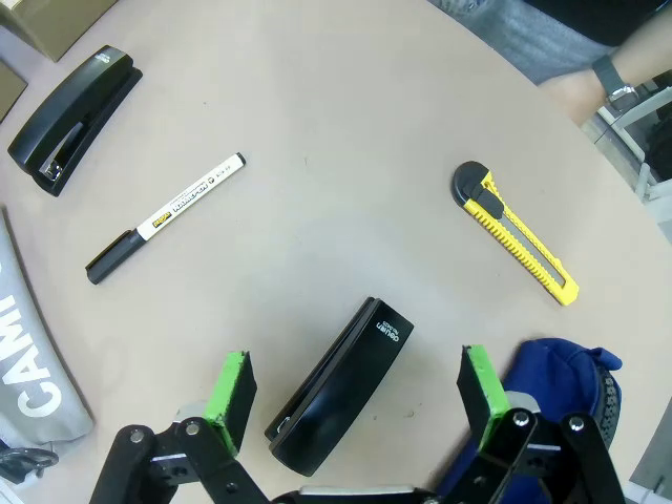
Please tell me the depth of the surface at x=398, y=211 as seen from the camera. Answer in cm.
~26.7 cm

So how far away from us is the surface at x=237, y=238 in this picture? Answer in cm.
~25.1 cm

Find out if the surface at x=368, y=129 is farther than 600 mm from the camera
No

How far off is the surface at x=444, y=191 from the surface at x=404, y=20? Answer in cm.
~16.7 cm

